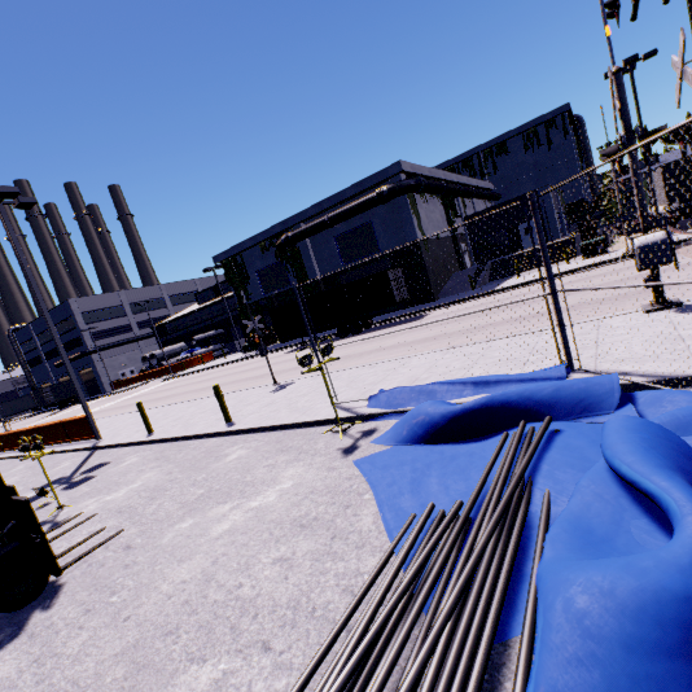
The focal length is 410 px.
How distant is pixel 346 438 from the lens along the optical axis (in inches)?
311

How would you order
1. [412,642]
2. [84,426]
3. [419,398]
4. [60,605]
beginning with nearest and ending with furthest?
[412,642] < [60,605] < [419,398] < [84,426]

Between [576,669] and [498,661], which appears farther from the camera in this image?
[498,661]

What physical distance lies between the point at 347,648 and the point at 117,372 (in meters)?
72.2

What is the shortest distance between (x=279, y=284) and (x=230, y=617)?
128ft

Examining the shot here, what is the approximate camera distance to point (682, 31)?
7.17 m

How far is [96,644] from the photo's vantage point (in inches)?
156

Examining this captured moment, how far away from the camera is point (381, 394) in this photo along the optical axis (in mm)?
8894

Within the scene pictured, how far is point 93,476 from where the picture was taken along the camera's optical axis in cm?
1121

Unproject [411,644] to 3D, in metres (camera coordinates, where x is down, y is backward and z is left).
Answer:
(2.21, -2.96, -0.48)

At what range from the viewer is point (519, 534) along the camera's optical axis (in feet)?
11.7

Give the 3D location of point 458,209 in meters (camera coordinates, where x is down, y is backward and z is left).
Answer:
(-13.92, -44.01, -11.41)

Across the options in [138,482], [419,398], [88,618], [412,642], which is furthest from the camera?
[138,482]

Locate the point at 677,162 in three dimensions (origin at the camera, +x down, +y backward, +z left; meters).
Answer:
(-10.81, -26.16, -19.62)

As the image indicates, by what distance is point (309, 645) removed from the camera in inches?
126

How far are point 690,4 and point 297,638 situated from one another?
35.0 feet

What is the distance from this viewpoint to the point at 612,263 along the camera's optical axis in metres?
23.0

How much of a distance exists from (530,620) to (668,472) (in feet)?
5.05

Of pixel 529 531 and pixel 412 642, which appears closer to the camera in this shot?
pixel 412 642

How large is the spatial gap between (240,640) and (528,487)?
3.10 metres

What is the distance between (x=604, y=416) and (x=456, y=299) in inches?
918

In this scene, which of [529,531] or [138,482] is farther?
[138,482]

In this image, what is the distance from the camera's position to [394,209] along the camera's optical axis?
33.6 meters
